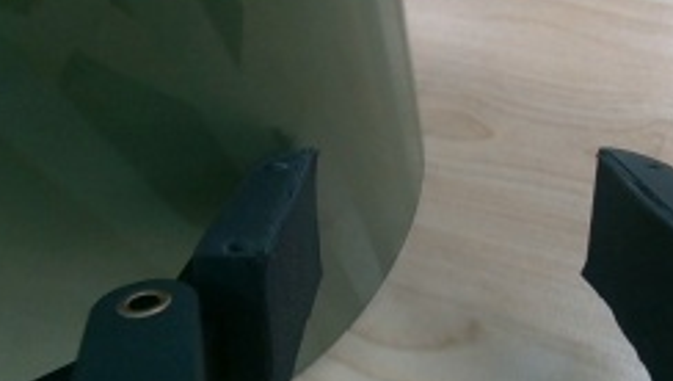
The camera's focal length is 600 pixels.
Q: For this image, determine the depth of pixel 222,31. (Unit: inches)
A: 3.4 in
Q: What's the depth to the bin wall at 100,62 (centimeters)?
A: 8.4 cm
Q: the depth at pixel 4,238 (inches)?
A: 3.6 in
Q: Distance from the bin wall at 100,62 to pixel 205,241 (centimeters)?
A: 3.0 cm
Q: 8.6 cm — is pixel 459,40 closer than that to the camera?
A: nope
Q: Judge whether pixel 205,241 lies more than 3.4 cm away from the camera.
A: yep
